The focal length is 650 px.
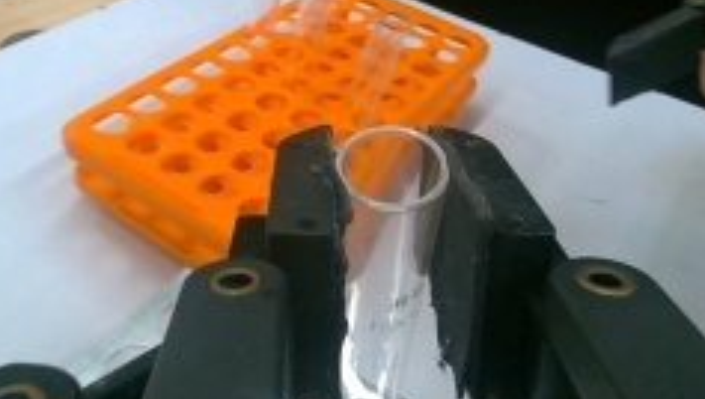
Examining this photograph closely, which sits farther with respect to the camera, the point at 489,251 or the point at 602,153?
the point at 602,153

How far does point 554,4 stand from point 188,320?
1.12 meters

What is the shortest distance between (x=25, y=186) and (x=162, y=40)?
6.45 inches

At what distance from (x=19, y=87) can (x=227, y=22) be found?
159 millimetres

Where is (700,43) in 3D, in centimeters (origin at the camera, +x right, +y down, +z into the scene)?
(12.7, -5.8, 24.1)

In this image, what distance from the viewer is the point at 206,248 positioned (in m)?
0.28

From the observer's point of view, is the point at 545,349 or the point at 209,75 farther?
the point at 209,75

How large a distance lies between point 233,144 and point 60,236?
0.315 feet

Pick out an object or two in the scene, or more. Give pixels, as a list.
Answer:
- clear glossy test tube [391, 263]

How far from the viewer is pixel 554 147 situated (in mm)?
419

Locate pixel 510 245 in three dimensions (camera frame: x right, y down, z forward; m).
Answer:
(0.019, 0.006, 0.080)

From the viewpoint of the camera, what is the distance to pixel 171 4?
48.5cm

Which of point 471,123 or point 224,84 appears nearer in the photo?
point 224,84

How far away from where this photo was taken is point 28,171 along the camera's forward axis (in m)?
0.33

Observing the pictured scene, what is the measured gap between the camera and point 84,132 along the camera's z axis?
0.29m

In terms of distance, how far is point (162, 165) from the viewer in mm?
284

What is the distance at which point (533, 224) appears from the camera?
82 millimetres

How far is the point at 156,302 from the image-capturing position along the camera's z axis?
28.7 centimetres
